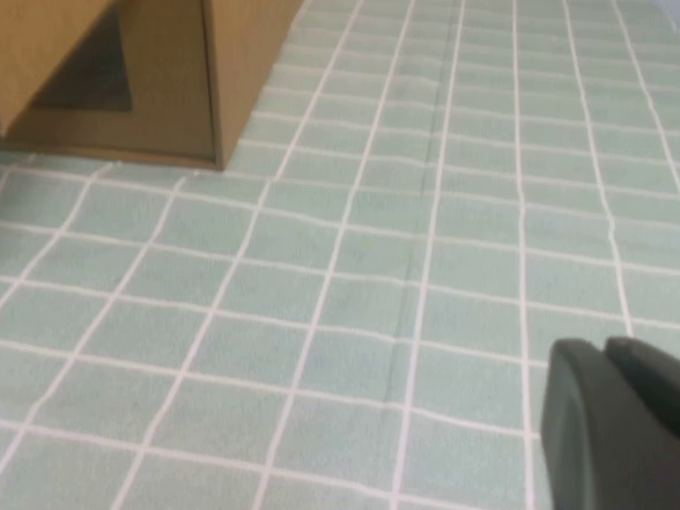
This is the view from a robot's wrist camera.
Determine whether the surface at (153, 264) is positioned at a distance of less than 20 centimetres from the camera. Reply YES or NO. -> NO
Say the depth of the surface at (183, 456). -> About 26.0 centimetres.
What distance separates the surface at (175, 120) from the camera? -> Around 41.6 centimetres.
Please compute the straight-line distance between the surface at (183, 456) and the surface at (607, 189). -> Estimated: 28.4 centimetres.
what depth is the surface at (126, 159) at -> Maybe 42.2 centimetres.
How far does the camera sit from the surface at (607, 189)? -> The camera is 41.0 centimetres from the surface at (607, 189).
